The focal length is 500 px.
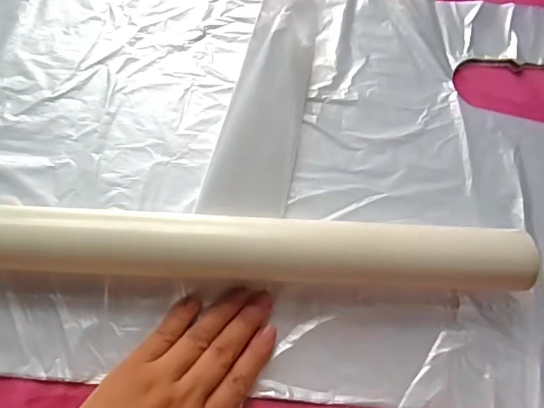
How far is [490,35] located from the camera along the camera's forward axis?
39.5cm

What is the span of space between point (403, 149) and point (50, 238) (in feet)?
0.826

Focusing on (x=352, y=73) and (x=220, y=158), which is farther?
(x=352, y=73)

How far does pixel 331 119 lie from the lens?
0.368m

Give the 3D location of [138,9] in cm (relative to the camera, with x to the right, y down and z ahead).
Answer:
(-10.5, -15.3, 36.9)

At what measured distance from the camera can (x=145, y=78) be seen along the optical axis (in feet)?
1.171

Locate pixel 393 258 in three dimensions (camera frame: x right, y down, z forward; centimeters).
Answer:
(7.9, 3.5, 34.0)

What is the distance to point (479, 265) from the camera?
12.88 inches

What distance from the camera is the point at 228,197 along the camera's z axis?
0.341 m

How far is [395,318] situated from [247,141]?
15.4 cm

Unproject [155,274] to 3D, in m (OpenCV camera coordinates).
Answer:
(-0.078, 0.046, 0.329)

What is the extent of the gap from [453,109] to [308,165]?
121 mm

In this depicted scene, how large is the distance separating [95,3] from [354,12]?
0.670 feet

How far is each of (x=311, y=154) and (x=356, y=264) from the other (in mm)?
82

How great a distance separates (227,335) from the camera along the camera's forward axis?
0.314m

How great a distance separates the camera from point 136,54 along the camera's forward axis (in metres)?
0.360

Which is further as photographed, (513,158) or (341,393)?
(513,158)

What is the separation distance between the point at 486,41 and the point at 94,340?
363mm

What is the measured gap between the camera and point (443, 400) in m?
0.332

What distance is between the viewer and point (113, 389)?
29.0 cm

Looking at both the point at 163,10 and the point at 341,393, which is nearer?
the point at 341,393
